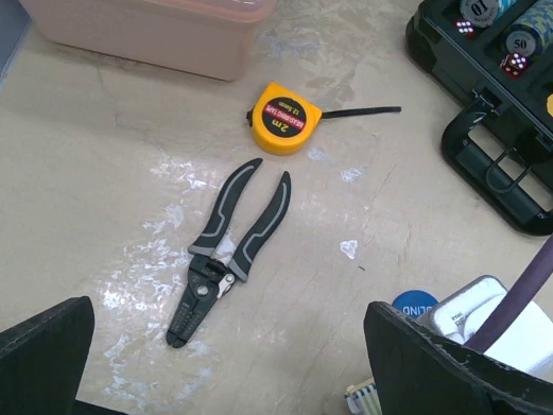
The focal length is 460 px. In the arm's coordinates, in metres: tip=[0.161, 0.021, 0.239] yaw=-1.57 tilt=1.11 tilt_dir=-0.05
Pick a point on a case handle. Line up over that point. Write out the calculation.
Case handle: at (534, 220)
Going straight down, the gripper lands at: (210, 339)
Offset right in the picture ~ 0.289 m
Offset up in the picture ~ 0.108 m
Picture right, in the arm's axes = (cos(yaw), sin(yaw)) = (cos(-1.57), sin(-1.57)) = (0.001, -1.000)
Picture up, in the arm's axes = (-sin(yaw), cos(yaw)) = (1.000, 0.001)
Move = offset right * picture right + offset up * picture up = 0.289 * (0.001, -1.000) + 0.108 * (1.000, 0.001) = (0.108, -0.289) m
Goal = tip + move = (0.161, 0.021) + (0.108, -0.289) = (0.269, -0.268) m
Distance to move = sqrt(0.108**2 + (-0.289)**2) = 0.309 m
Lined up before moving (within 0.02 m)? 0.309 >= 0.02, so no
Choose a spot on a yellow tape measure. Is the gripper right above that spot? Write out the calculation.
Yellow tape measure: at (283, 118)
Going straight down, the gripper lands at: (210, 339)
Offset right in the picture ~ 0.059 m
Offset up in the picture ~ 0.192 m
Picture right, in the arm's axes = (cos(yaw), sin(yaw)) = (cos(-1.57), sin(-1.57)) = (0.001, -1.000)
Picture up, in the arm's axes = (-sin(yaw), cos(yaw)) = (1.000, 0.001)
Move = offset right * picture right + offset up * picture up = 0.059 * (0.001, -1.000) + 0.192 * (1.000, 0.001) = (0.192, -0.059) m
Goal = tip + move = (0.161, 0.021) + (0.192, -0.059) = (0.353, -0.038) m
Distance to move = sqrt(0.192**2 + (-0.059)**2) = 0.201 m
Lined up (within 0.02 m)? 0.201 >= 0.02, so no
